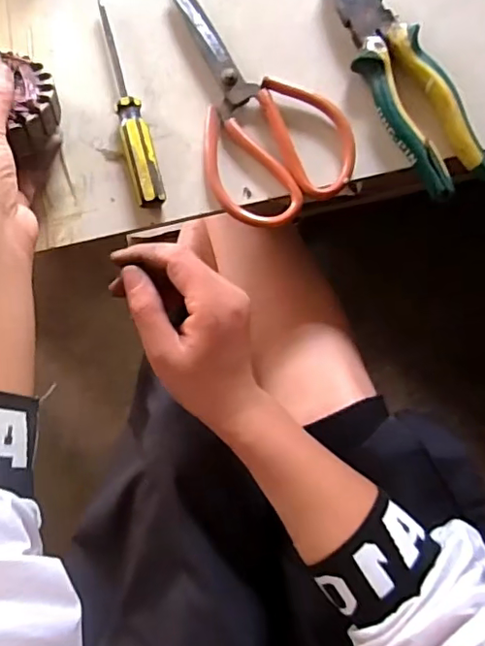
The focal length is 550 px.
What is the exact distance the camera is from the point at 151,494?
42.5 centimetres

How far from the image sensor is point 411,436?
43.1 centimetres

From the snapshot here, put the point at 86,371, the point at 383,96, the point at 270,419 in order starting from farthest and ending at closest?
the point at 86,371 > the point at 383,96 > the point at 270,419

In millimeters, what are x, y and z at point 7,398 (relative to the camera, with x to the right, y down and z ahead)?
(-134, 43, 308)

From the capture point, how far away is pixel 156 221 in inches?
16.74

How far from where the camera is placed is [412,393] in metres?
0.85

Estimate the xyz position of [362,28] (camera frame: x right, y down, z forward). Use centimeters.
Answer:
(8.7, -21.4, 40.9)

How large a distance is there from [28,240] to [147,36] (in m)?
0.20

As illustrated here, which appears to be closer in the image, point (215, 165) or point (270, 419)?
point (270, 419)

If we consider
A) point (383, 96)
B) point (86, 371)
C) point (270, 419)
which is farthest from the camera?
point (86, 371)

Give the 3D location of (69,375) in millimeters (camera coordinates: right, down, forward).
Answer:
(-273, 84, 856)

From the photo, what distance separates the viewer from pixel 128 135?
40.8cm

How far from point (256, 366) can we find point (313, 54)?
0.833ft

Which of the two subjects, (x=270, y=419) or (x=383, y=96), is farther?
(x=383, y=96)

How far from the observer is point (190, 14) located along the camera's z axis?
1.377 ft

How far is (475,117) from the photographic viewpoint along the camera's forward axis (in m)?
0.42

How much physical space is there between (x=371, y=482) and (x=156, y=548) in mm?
171

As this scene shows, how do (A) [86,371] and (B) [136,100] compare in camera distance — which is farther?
(A) [86,371]

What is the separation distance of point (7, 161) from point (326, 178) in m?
0.22

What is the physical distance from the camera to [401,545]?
35.7 cm

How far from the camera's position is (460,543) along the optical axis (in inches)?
13.83

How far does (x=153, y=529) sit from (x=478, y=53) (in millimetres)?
442

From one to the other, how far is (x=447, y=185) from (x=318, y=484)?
0.23 m
